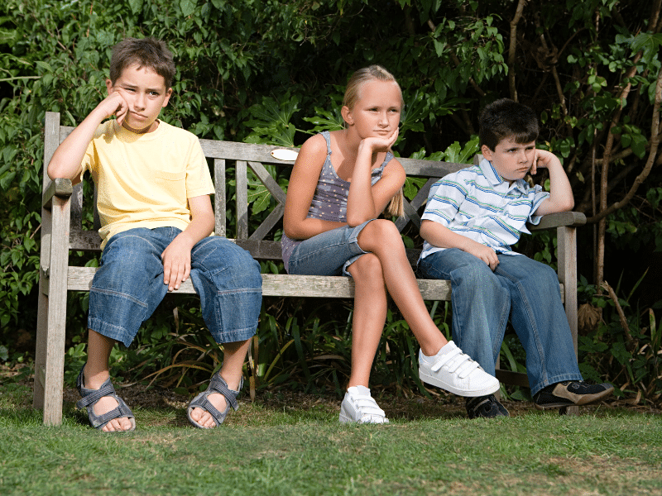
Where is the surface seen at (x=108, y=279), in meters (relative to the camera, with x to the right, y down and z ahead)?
(-0.67, 0.10, 4.10)

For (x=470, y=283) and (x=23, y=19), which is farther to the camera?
(x=23, y=19)

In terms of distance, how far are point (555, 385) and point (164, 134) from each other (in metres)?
1.73

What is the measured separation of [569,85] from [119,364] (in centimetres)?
277

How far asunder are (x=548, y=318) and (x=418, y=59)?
2479 millimetres

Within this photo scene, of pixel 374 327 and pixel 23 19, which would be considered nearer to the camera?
pixel 374 327

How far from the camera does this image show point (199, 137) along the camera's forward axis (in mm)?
7445

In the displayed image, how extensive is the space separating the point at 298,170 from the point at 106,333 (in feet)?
4.87

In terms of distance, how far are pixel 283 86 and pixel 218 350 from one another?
1.97 metres

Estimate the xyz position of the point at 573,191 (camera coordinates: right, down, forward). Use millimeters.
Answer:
(1460, -341, 8180)

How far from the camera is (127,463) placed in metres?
3.05

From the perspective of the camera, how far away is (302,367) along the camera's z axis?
6.43 meters

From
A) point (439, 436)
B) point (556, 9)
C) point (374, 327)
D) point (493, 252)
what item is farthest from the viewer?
point (556, 9)

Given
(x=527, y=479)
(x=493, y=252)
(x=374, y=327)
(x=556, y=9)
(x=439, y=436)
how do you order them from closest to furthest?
(x=527, y=479) → (x=439, y=436) → (x=374, y=327) → (x=493, y=252) → (x=556, y=9)

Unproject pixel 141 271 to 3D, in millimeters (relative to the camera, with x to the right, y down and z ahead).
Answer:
(-583, 73, 4191)

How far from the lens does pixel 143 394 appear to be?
6.30 metres

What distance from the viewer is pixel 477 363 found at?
4.46m

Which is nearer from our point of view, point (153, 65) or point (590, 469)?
point (590, 469)

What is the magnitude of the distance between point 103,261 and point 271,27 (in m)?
3.25

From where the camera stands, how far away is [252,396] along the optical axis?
599 cm

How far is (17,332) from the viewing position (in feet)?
26.4

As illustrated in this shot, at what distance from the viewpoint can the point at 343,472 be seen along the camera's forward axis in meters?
2.96

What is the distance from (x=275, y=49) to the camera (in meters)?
7.51
